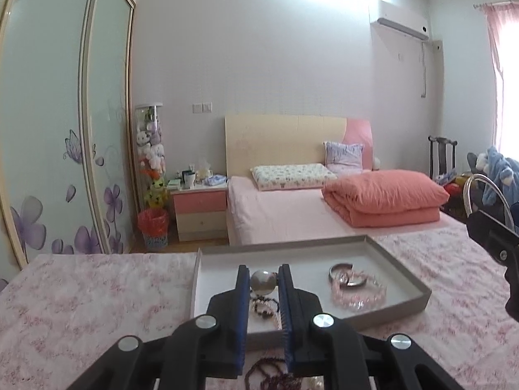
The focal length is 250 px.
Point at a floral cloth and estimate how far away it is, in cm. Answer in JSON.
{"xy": [268, 177], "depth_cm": 197.4}
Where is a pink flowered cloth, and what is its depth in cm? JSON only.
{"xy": [63, 309], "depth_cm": 28.3}
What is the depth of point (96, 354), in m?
0.224
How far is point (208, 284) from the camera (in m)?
0.383
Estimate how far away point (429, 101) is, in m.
2.505
